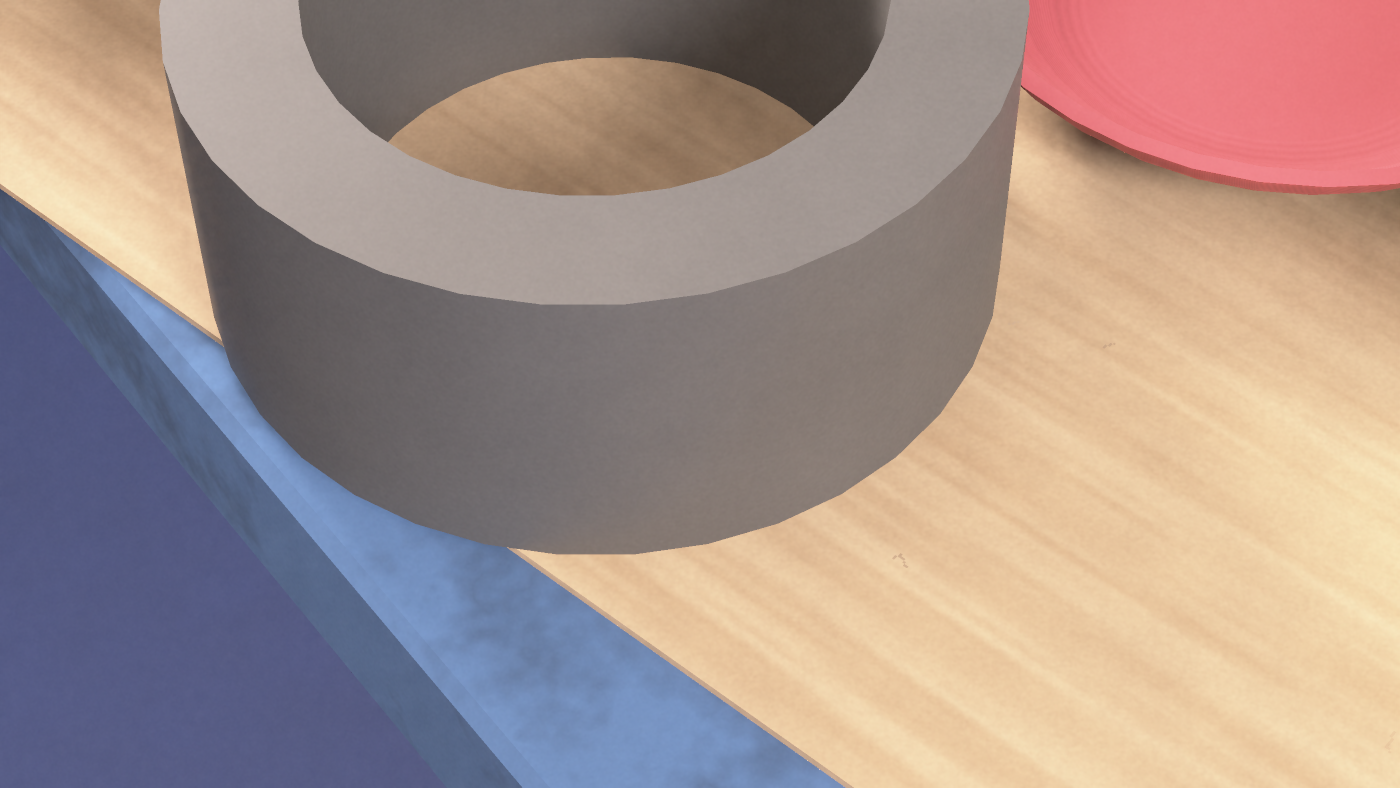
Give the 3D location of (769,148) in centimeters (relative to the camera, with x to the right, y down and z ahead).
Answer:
(1.0, -3.6, 41.2)

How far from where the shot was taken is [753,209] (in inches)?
13.26

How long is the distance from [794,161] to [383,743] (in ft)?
3.503

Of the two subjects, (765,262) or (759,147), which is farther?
(759,147)

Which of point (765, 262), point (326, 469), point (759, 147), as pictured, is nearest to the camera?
point (765, 262)

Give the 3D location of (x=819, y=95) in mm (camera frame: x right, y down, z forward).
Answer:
(17, -43, 409)

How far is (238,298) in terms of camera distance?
14.22 inches

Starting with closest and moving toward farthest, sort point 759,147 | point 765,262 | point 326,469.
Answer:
point 765,262
point 326,469
point 759,147

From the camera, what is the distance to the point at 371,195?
33.9 cm

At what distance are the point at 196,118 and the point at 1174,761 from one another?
5.63 inches

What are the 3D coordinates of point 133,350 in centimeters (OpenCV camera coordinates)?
(-8.0, -0.6, 40.0)

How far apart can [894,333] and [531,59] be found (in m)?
0.095

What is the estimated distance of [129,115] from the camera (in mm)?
416

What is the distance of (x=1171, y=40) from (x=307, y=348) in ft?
0.475

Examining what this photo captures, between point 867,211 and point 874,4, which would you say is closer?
point 867,211

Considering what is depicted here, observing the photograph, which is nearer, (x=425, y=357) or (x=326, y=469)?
(x=425, y=357)

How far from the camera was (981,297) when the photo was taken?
1.230 ft

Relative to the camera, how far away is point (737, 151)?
411 millimetres

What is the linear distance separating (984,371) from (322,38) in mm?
100

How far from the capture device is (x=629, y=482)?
0.352m

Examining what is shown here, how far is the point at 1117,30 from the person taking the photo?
42.2 cm

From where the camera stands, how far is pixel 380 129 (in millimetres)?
409

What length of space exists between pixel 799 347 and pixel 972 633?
4.4cm
